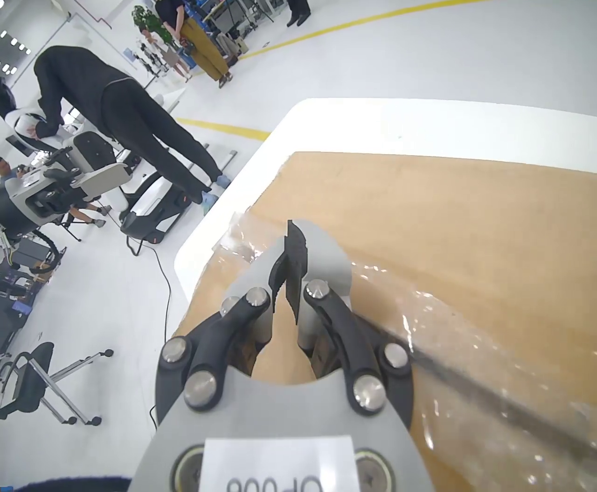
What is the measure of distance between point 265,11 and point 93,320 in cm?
500.4

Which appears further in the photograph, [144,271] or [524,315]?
[144,271]

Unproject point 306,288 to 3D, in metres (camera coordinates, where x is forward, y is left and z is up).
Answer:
(0.087, -0.006, -0.019)

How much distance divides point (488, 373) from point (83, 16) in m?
7.408

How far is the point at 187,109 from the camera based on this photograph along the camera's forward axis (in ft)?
12.163

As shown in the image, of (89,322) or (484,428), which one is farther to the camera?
(89,322)

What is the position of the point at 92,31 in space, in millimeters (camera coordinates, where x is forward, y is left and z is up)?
(4196, 4123, 4405)

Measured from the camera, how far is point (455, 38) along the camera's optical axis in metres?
1.213

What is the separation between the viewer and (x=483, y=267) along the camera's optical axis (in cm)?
10.3

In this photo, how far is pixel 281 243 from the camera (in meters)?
0.120

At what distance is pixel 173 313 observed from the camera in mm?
1544

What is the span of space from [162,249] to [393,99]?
2107 mm

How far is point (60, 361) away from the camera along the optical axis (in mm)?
2095

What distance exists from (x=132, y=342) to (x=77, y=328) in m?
1.169

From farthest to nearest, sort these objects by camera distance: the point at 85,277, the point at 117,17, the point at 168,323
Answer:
the point at 117,17 → the point at 85,277 → the point at 168,323

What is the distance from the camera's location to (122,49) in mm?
4554

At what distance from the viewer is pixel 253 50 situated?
10.744 ft

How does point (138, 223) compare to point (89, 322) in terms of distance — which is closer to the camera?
point (138, 223)

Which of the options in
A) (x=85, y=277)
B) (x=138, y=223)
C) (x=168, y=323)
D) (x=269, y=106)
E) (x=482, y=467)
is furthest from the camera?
(x=85, y=277)

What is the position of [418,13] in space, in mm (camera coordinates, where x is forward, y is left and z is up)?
(1521, -988, 1723)

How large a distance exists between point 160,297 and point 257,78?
104.25 inches

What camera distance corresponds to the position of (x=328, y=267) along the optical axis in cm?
9.7

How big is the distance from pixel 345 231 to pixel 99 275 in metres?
3.213
